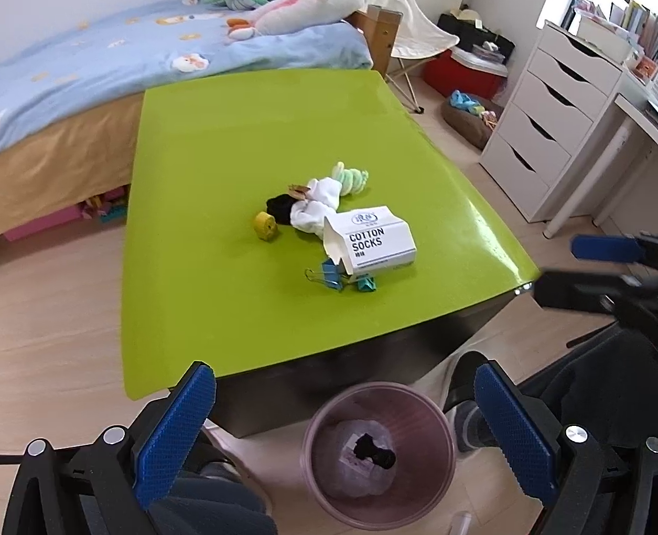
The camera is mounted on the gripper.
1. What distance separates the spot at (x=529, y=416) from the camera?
In this image, the depth of the spot at (x=529, y=416) is roughly 0.069 metres.
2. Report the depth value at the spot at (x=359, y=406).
Seen from the camera, the spot at (x=359, y=406) lies at a depth of 0.494 metres.
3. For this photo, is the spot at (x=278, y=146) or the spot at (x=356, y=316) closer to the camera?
In the comparison between the spot at (x=278, y=146) and the spot at (x=356, y=316), the closer to the camera is the spot at (x=356, y=316).
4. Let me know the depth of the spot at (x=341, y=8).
The camera is separated from the spot at (x=341, y=8) by 0.605 metres.
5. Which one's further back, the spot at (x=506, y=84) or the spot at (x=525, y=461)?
Between the spot at (x=506, y=84) and the spot at (x=525, y=461), the one lying at greater depth is the spot at (x=506, y=84).
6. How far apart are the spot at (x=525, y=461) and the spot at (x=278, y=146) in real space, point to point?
A straight line from the spot at (x=525, y=461) to the spot at (x=278, y=146) would be 0.430 metres long.
